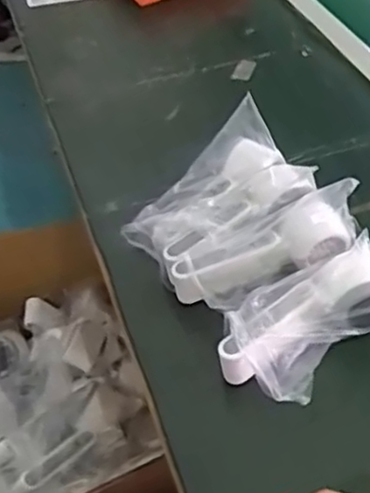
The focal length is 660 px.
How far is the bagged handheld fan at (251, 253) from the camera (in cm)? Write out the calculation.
Edge pixels: (169, 277), (357, 184)
Physical size ≈ 19.1 cm
Size in pixels = √((357 − 169)² + (277 − 184)²) = 210 px
Distance from the camera = focal length × physical size / size in pixels = 660 × 19.1 / 210 = 60.0 cm
